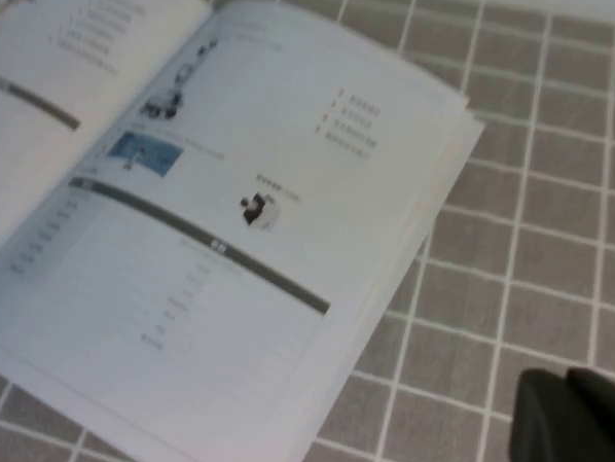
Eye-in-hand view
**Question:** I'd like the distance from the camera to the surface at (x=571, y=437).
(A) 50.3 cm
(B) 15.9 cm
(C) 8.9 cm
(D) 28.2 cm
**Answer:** C

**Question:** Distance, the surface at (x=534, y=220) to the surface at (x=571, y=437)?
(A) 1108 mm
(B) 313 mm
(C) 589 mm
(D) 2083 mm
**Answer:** B

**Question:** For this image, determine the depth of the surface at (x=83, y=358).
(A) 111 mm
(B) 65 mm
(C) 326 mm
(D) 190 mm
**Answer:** C

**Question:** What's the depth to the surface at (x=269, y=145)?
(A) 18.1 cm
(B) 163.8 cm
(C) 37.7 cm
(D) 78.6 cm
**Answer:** C

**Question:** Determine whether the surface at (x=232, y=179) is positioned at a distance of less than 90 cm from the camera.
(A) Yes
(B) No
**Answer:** A

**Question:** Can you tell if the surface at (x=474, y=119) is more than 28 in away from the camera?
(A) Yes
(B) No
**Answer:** B

